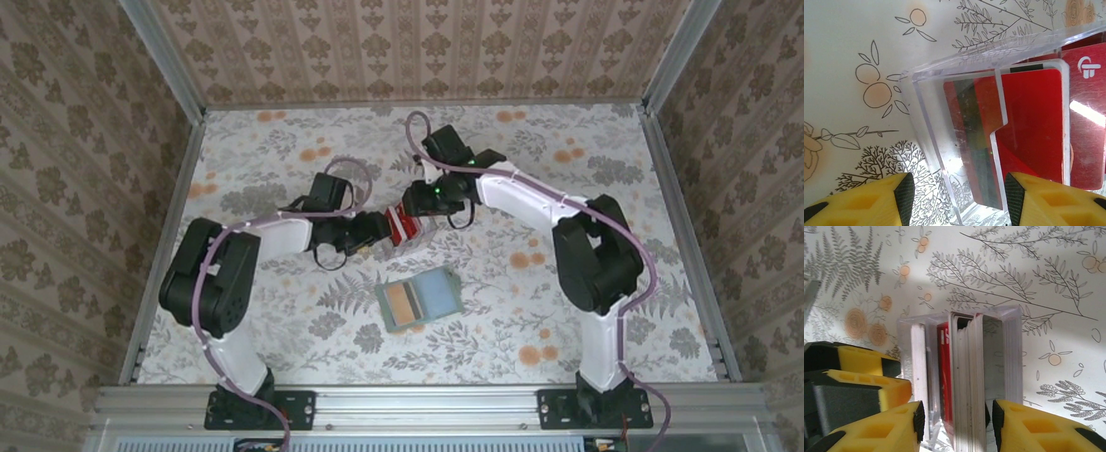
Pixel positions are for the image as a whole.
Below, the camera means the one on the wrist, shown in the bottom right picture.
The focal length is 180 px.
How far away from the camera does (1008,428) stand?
0.227 feet

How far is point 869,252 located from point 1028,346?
0.211 meters

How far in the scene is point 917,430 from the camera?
80 mm

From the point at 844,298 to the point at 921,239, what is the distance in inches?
5.27

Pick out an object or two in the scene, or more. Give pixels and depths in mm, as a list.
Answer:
- cards (964, 381): 94 mm

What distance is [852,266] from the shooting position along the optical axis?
9.22 inches

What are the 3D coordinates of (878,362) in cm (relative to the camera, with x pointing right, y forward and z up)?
(-8.0, 19.0, -2.4)

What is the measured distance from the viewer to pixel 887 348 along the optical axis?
0.217 metres

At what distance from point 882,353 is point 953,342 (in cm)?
13.8

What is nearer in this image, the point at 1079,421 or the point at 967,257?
the point at 1079,421

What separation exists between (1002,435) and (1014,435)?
0.018 metres

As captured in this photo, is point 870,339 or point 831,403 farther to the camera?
point 870,339

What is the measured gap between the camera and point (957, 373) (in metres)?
0.095

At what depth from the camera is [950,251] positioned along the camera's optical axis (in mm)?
179

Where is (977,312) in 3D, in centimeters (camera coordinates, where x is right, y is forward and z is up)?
(2.0, 17.1, 2.5)

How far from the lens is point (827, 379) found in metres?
0.113

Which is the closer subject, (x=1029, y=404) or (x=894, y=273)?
(x=1029, y=404)

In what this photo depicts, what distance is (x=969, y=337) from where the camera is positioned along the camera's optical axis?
3.57 inches
